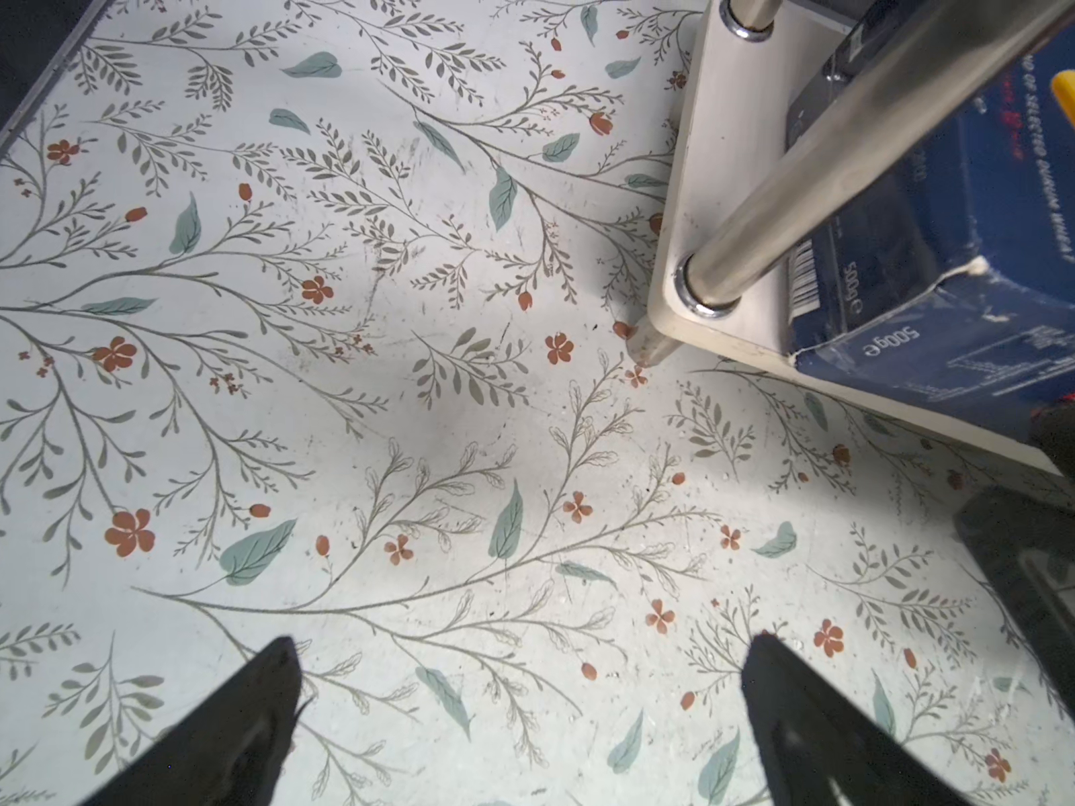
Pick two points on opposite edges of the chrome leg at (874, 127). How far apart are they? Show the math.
Actual span ~ 2.3 cm
Opposite edges: (844, 89), (900, 158)
Span in pixels = sqrt((900 - 844)**2 + (158 - 89)**2) = 89 px
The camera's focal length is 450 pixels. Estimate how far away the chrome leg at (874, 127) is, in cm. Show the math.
Distance from the camera = focal length * actual span / span in pixels = 450 * 2.3 / 89 = 11.6 cm
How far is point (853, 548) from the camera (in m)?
0.246
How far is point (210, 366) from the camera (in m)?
0.211
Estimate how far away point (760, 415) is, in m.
0.256
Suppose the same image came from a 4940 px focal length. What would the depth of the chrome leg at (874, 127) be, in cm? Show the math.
Distance from the camera = focal length * actual span / span in pixels = 4940 * 2.3 / 89 = 127.7 cm
